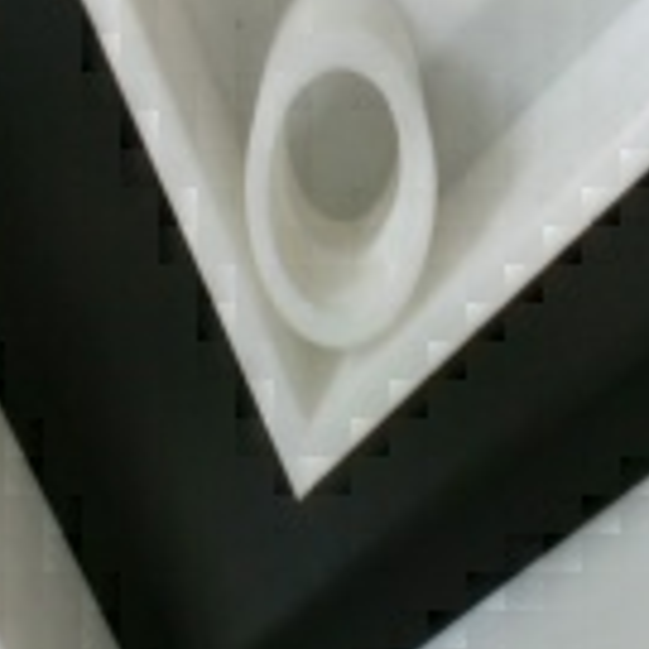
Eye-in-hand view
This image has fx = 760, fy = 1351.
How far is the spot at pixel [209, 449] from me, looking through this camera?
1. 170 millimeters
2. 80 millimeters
1. 170 millimeters
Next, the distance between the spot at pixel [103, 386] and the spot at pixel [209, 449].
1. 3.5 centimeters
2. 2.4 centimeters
2. 2.4 centimeters
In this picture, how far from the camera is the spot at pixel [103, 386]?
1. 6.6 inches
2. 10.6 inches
1. 6.6 inches
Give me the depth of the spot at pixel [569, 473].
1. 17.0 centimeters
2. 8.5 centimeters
1. 17.0 centimeters
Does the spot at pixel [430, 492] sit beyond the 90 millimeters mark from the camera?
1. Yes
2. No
1. Yes
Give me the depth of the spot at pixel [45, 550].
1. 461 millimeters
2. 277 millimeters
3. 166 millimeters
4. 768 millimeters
3. 166 millimeters
